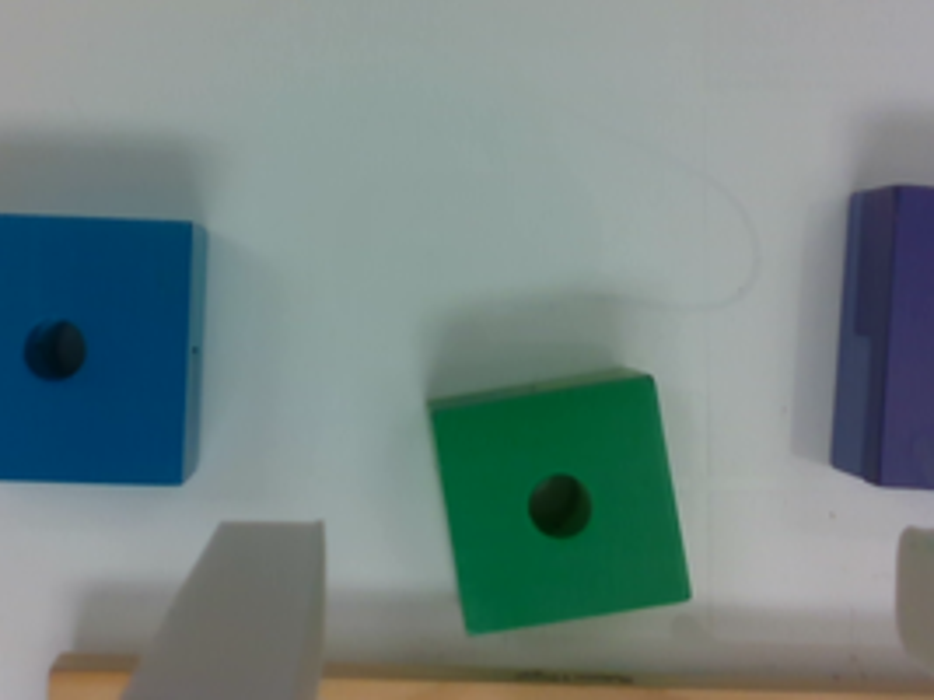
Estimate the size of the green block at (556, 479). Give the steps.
Physical size ≈ 6.0 cm
Edges: (541, 387), (580, 618)
Size in pixels = √((580 - 541)² + (618 - 387)²) = 234 px
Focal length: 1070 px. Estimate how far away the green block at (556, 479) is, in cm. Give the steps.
Distance = focal length · physical size / size in pixels = 1070 · 6.0 / 234 = 27.4 cm
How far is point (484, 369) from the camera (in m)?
0.308
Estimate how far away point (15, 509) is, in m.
0.307
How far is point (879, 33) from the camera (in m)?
0.309
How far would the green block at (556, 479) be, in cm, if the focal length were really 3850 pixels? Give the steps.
Distance = focal length · physical size / size in pixels = 3850 · 6.0 / 234 = 98.7 cm
